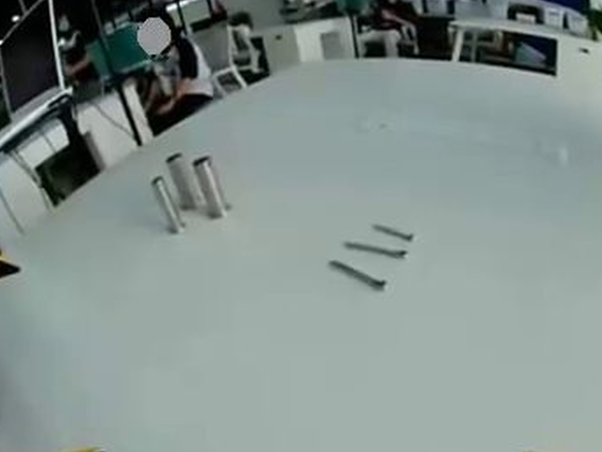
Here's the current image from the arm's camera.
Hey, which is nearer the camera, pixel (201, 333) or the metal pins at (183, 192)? pixel (201, 333)
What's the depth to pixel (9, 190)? 158.0 centimeters
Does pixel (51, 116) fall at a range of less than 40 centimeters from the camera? no
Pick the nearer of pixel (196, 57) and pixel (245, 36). pixel (196, 57)
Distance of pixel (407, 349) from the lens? 21.3 centimeters
